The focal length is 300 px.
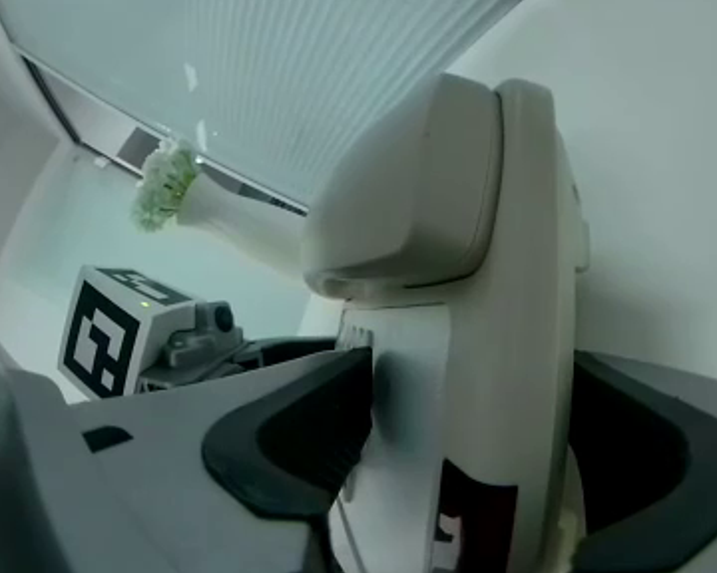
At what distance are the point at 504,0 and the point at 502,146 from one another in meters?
0.43

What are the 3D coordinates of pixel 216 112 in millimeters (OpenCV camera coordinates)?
(-425, -445, 759)

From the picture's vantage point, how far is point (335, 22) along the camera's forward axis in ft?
1.30

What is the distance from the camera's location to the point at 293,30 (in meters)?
0.44

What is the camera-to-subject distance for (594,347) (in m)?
0.11

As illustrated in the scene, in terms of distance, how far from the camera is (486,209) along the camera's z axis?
0.191ft

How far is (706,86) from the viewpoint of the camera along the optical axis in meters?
0.05

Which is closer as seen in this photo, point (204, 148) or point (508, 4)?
point (508, 4)

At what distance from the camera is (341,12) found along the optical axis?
1.224 feet

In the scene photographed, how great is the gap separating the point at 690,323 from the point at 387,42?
54.3 cm

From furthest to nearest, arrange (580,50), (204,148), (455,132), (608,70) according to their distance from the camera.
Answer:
(204,148) → (580,50) → (608,70) → (455,132)

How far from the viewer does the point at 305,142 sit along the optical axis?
75.0cm

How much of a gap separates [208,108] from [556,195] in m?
0.96

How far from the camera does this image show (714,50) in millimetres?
45

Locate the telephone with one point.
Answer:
(482, 351)

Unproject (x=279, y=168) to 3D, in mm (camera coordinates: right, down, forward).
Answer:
(-260, -353, 922)

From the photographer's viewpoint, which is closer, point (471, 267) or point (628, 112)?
point (471, 267)

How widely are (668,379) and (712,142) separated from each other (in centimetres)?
11.0
